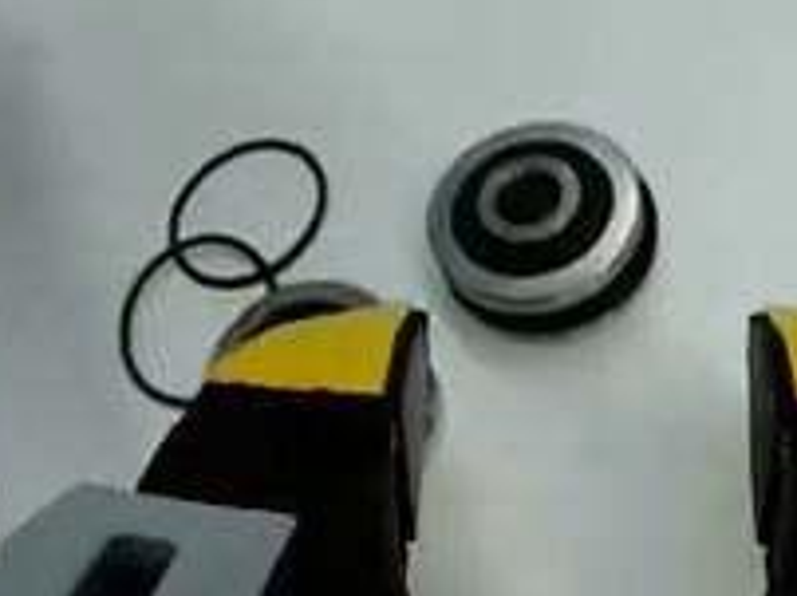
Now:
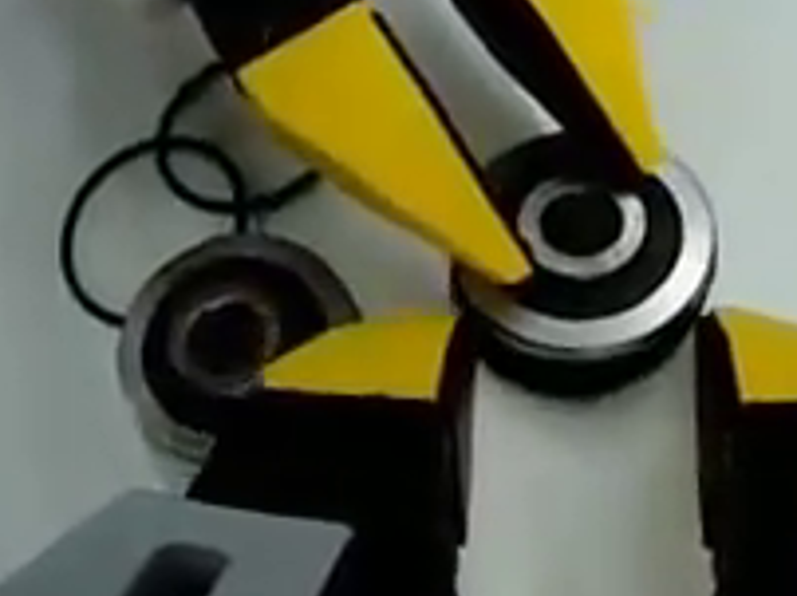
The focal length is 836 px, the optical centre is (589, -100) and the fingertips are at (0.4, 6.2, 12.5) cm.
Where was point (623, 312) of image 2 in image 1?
[574, 262]
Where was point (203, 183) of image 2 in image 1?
[225, 267]
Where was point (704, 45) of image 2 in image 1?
[632, 38]
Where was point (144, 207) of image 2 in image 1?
[182, 303]
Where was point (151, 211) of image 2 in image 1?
[189, 304]
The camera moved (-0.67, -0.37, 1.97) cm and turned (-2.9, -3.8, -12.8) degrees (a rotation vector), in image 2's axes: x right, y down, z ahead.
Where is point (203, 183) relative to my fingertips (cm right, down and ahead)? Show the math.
Same point in image 1: (225, 267)
Lens distortion: too large to triangulate
Estimated depth ≈ 15.0 cm
Right of the camera ≈ -7.8 cm
Down from the camera ≈ 5.7 cm
Offset = (right, down, depth) - fingertips = (-7.8, 5.7, 15.0) - (0.4, 6.2, 12.5) = (-8.2, -0.5, 2.5) cm
If I closed now, would that point be between the fingertips? no
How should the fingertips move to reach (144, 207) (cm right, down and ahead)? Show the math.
Same point in image 1: (182, 303)
Lens distortion: too large to triangulate
Estimated depth ≈ 14.4 cm
Right of the camera ≈ -9.0 cm
Down from the camera ≈ 6.2 cm
Offset = (right, down, depth) - fingertips = (-9.0, 6.2, 14.4) - (0.4, 6.2, 12.5) = (-9.4, 0.0, 1.9) cm
If I closed now, would that point be between the fingertips? no
